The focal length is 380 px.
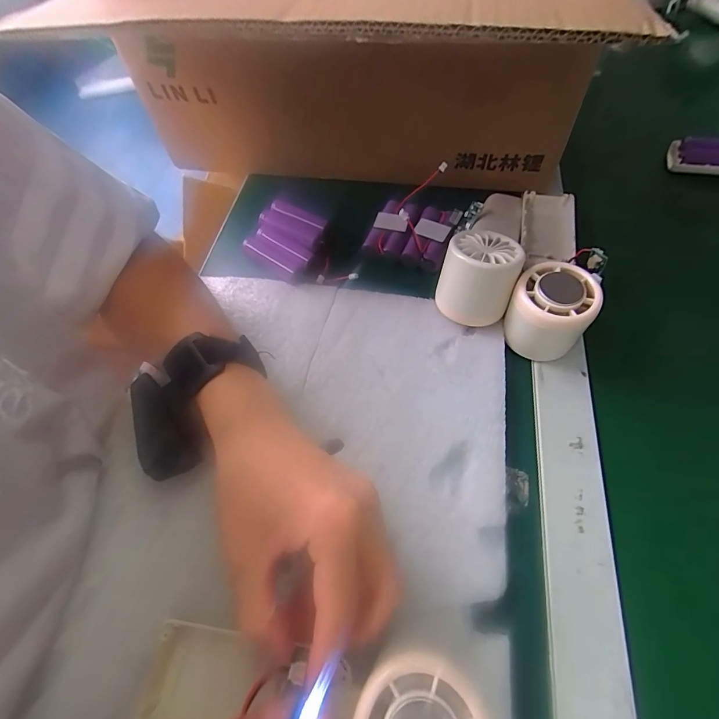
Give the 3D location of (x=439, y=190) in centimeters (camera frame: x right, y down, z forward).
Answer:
(8.6, -18.1, 40.7)

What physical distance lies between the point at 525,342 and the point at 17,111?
1.159 ft

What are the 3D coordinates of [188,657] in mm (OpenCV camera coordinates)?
(-93, 161, 207)

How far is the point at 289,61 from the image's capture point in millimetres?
300

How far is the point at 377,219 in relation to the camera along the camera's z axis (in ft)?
1.177

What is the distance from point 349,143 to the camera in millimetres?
384

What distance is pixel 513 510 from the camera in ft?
0.813

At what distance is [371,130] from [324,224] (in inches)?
3.72

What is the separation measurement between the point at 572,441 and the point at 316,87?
34.8cm

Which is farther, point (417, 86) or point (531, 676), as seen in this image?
point (417, 86)

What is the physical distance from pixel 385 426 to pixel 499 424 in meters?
0.079

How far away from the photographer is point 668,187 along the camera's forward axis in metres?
0.423

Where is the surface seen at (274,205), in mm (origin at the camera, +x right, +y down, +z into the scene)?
(-85, -154, 381)

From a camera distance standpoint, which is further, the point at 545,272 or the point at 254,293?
the point at 254,293

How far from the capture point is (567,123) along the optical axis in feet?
0.965

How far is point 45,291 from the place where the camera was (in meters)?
0.231

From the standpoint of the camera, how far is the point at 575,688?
202mm

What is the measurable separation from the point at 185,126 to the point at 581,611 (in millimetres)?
519

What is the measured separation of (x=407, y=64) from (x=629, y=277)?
450 millimetres

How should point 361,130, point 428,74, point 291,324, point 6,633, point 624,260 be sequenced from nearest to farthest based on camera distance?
point 6,633 → point 428,74 → point 291,324 → point 361,130 → point 624,260

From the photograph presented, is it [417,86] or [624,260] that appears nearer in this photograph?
[417,86]

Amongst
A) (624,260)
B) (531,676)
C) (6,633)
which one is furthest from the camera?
(624,260)

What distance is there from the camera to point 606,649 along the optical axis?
207mm
